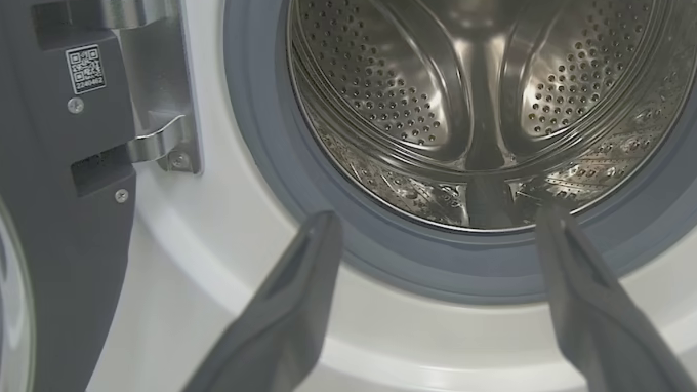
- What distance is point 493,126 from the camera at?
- About 63.6cm from the camera.
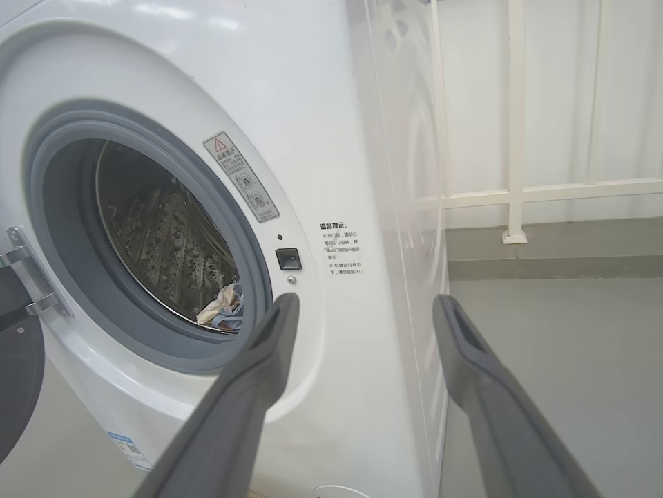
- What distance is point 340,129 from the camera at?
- About 22.6cm from the camera.
